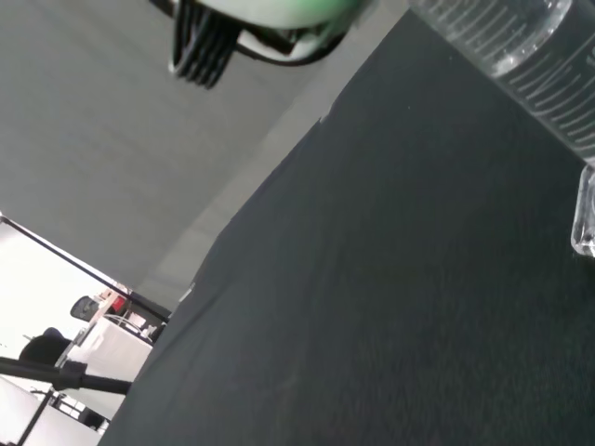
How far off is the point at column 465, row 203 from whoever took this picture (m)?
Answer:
approx. 0.248 m
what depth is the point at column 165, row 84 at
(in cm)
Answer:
approx. 179.1 cm
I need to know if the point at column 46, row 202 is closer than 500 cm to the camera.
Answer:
yes
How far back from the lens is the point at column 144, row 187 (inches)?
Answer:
approx. 80.9 in
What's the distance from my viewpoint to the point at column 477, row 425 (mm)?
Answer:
approx. 158 mm
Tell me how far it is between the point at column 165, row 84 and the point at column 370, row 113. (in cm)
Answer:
approx. 138.6 cm
